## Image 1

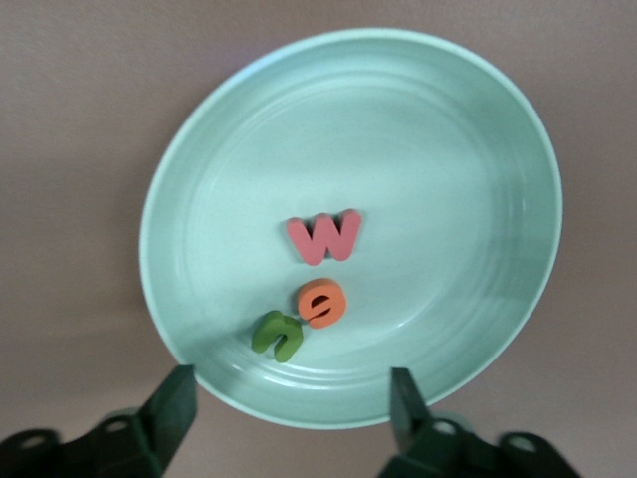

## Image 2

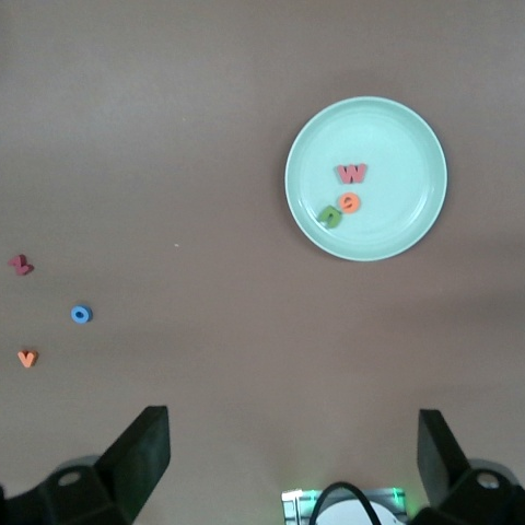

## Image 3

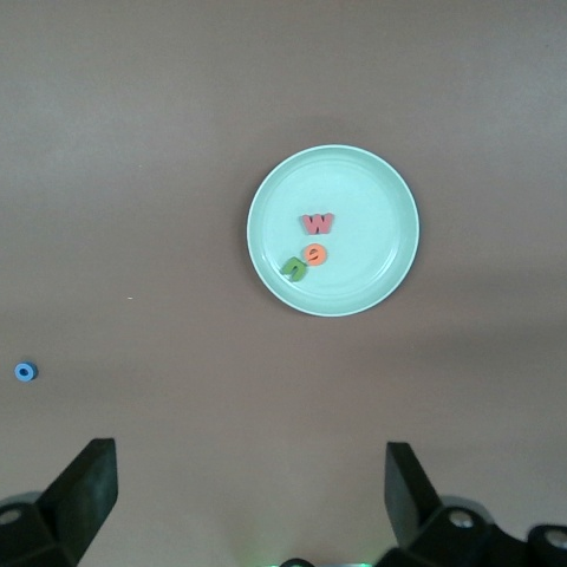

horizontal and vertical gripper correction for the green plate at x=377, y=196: Right 122 millimeters, then up 120 millimeters.
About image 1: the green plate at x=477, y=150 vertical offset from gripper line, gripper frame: Up 100 millimeters.
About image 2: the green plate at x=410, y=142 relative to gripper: Right 120 millimeters, then up 167 millimeters, then forward 380 millimeters.
